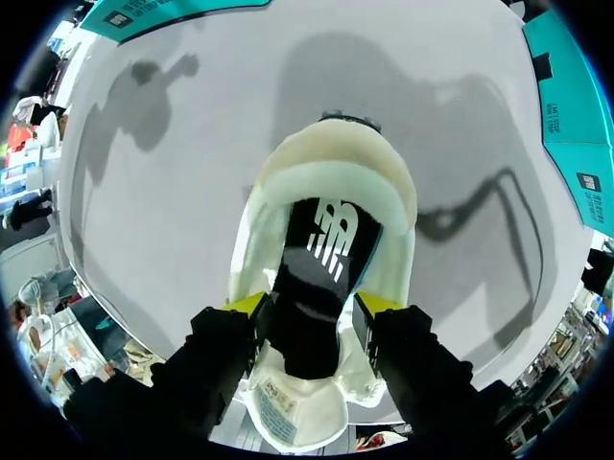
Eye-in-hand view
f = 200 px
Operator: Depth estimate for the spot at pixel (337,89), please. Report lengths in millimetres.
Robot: 149
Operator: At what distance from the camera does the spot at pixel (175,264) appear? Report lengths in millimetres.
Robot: 202
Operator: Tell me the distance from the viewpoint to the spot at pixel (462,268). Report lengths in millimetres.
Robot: 172
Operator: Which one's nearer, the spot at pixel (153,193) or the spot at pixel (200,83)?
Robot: spot at pixel (200,83)
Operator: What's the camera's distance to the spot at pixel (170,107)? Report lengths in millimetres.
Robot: 162
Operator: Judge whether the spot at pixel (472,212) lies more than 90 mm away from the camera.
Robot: yes
